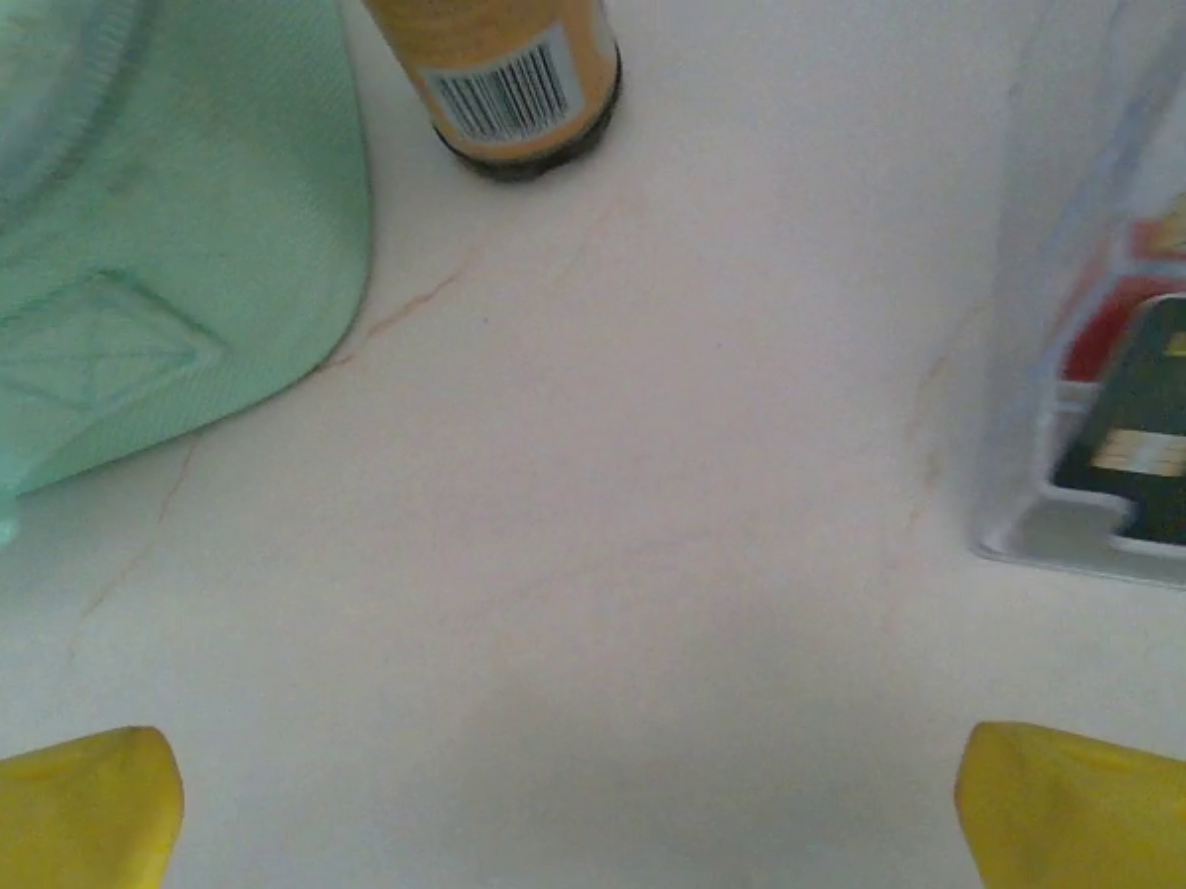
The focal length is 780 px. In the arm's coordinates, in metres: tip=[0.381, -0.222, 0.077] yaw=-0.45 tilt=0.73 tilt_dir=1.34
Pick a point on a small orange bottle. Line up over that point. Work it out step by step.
Small orange bottle: at (502, 82)
Spot straight below the gripper: (625, 733)
Error right in the image: about -0.014 m
Error up in the image: about 0.118 m
Image right, in the arm's axes = (cos(yaw), sin(yaw)) = (cos(-0.45), sin(-0.45)) = (0.900, -0.435)
Image up, in the arm's axes = (-sin(yaw), cos(yaw)) = (0.435, 0.900)
Move = error right * image right + error up * image up = -0.014 * (0.900, -0.435) + 0.118 * (0.435, 0.900) = (0.039, 0.112) m
New position = tip + move = (0.381, -0.222) + (0.039, 0.112) = (0.420, -0.110) m
Length of the move = sqrt(0.039^2 + 0.112^2) = 0.119 m
Lined up to begin with (within 0.02 m)? 0.119 >= 0.02, so no
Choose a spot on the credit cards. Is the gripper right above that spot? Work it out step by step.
Credit cards: at (1107, 380)
Spot straight below the gripper: (625, 733)
Error right in the image: about 0.075 m
Error up in the image: about 0.050 m
Image right, in the arm's axes = (cos(yaw), sin(yaw)) = (cos(-0.45), sin(-0.45)) = (0.900, -0.435)
Image up, in the arm's axes = (-sin(yaw), cos(yaw)) = (0.435, 0.900)
Move = error right * image right + error up * image up = 0.075 * (0.900, -0.435) + 0.050 * (0.435, 0.900) = (0.089, 0.012) m
New position = tip + move = (0.381, -0.222) + (0.089, 0.012) = (0.470, -0.210) m
Length of the move = sqrt(0.089^2 + 0.012^2) = 0.090 m
Lined up (within 0.02 m)? 0.090 >= 0.02, so no
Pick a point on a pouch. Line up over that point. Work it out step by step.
Pouch: at (98, 239)
Spot straight below the gripper: (625, 733)
Error right in the image: about -0.075 m
Error up in the image: about 0.079 m
Image right, in the arm's axes = (cos(yaw), sin(yaw)) = (cos(-0.45), sin(-0.45)) = (0.900, -0.435)
Image up, in the arm's axes = (-sin(yaw), cos(yaw)) = (0.435, 0.900)
Move = error right * image right + error up * image up = -0.075 * (0.900, -0.435) + 0.079 * (0.435, 0.900) = (-0.033, 0.104) m
New position = tip + move = (0.381, -0.222) + (-0.033, 0.104) = (0.348, -0.118) m
Length of the move = sqrt((-0.033)^2 + 0.104^2) = 0.109 m
Lined up to begin with (within 0.02 m)? 0.109 >= 0.02, so no
